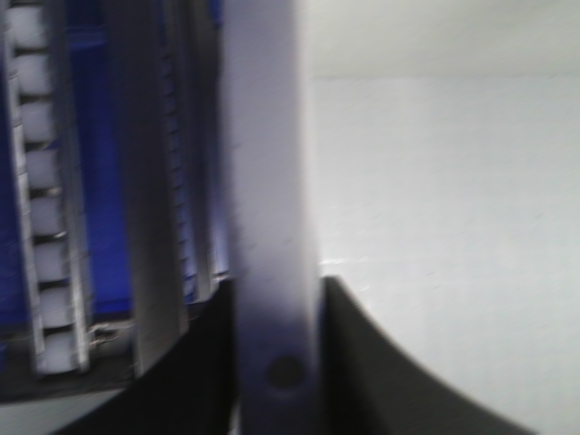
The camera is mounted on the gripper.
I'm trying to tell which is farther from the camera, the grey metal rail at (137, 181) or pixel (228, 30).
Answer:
grey metal rail at (137, 181)
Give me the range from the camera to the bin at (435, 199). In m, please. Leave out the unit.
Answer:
0.292
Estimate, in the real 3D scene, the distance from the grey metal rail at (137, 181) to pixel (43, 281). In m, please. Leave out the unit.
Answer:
0.104
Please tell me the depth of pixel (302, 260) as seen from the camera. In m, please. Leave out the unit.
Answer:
0.087
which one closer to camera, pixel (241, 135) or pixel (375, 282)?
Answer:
pixel (241, 135)
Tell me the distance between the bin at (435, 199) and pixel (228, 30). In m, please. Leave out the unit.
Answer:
0.232
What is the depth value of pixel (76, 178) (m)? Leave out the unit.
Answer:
0.344
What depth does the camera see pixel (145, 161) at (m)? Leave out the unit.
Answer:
0.313
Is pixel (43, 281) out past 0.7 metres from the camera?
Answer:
No.
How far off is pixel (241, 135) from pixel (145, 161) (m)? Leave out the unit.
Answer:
0.239
